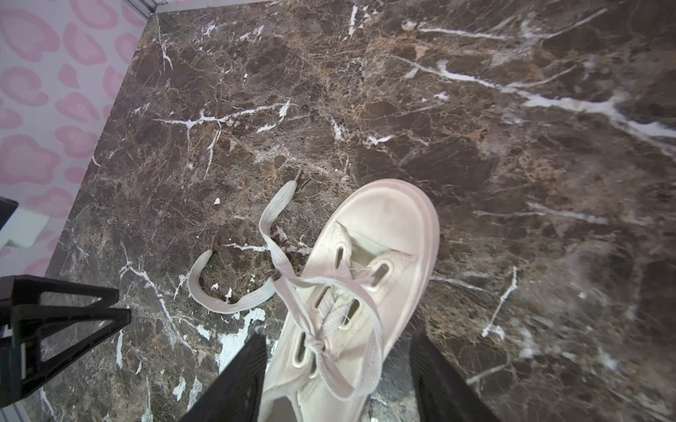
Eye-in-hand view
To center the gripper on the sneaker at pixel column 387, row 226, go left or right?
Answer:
right
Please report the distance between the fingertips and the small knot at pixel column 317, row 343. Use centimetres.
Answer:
6.5 centimetres
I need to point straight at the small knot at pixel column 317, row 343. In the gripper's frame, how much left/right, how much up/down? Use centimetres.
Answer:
left 1.1 centimetres and down 5.1 centimetres
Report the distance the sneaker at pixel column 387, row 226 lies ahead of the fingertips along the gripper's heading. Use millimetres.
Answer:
88 millimetres
